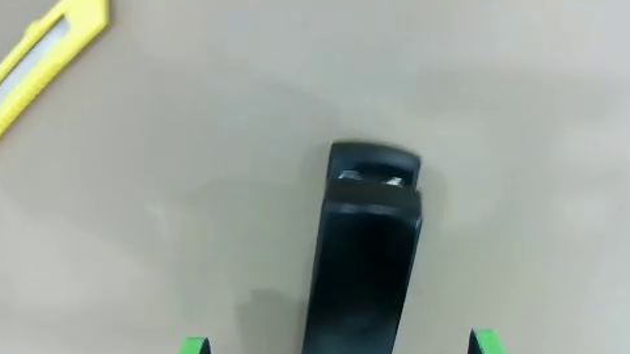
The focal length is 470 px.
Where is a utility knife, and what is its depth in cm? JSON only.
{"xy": [12, 101], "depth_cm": 16.9}
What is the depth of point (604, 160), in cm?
16.5
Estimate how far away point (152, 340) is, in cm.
19.9
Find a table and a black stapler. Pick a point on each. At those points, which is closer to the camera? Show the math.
Table: at (569, 81), depth ~ 15.9 cm
Black stapler: at (359, 279), depth ~ 13.0 cm
Depths: 13.0 < 15.9
Answer: black stapler
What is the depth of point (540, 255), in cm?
17.7
